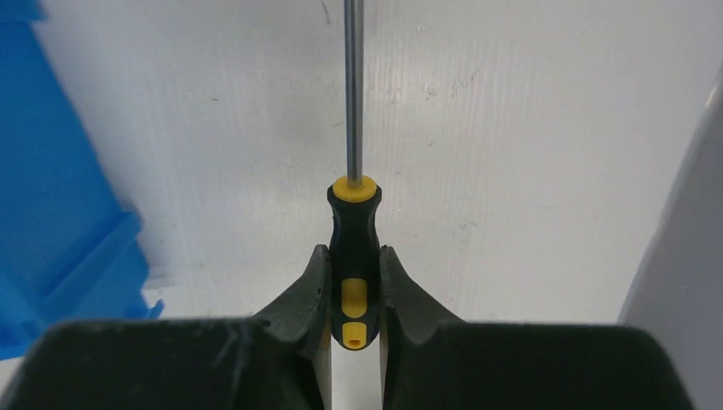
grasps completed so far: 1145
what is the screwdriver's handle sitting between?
it's between the two dark fingers of the gripper.
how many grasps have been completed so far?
1145 grasps have been completed so far.
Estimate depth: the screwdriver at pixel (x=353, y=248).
About 13.3 cm
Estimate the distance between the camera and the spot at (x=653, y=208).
About 32.7 cm
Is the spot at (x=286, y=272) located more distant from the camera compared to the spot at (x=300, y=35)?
Yes
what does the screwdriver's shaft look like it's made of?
it looks like it's made of metal.
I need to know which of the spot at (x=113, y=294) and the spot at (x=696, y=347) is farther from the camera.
The spot at (x=696, y=347)
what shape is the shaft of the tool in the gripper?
it's long, thin and straight, like a rod.
